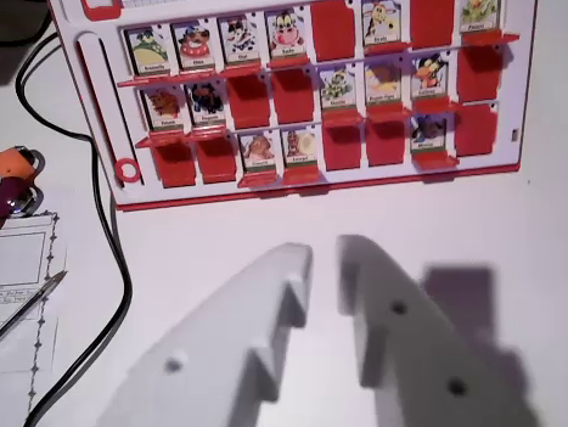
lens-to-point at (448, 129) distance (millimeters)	299
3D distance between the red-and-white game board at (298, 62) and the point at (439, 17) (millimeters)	94
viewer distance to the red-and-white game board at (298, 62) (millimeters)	279
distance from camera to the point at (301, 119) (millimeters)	298
